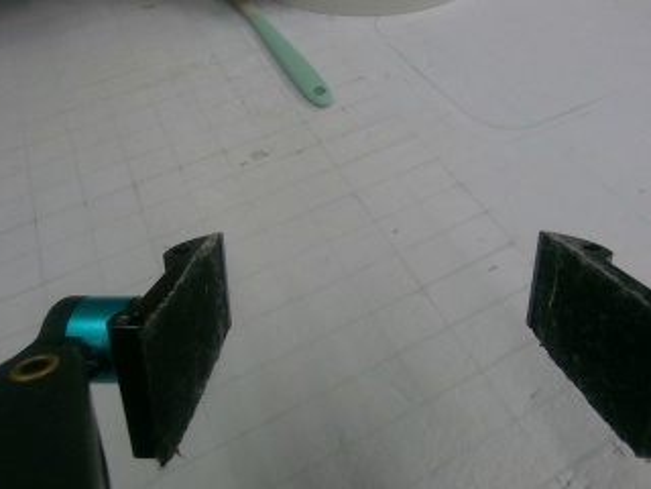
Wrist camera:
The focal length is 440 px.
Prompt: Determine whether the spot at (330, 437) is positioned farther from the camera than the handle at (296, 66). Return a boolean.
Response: false

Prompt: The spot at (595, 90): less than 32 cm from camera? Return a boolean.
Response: true

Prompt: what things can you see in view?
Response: i can see a pale green handle, part of a round pale object at the top edge, and the gripper's two black jaws.

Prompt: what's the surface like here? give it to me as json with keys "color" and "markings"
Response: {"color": "white", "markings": "faint grid lines"}

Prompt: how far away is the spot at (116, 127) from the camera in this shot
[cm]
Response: Roughly 25.0 cm.

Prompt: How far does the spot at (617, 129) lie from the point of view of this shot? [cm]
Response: 22.7 cm, roughly.

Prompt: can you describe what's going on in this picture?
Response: a gripper with two black jaws is held open over a whitish surface marked with faint grid lines. further back there's a pale green handle with a hole near its end, and the edge of something round and pale shows at the top. nothing is between the jaws.

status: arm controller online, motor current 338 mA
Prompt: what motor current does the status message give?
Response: the motor current is given as 338 mA.

